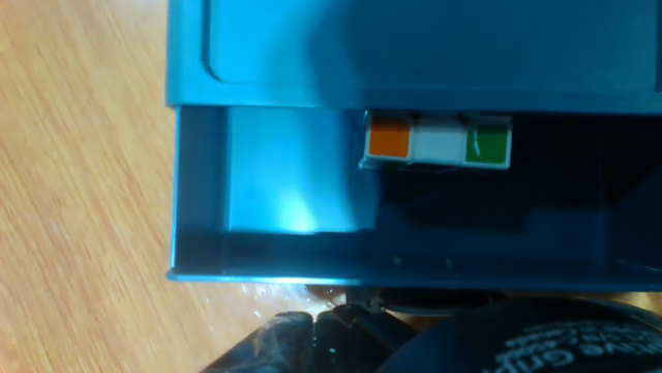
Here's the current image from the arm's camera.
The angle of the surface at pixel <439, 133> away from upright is 89°.
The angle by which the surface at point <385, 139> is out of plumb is 89°.
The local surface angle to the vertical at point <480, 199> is 90°.
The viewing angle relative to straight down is 2°.
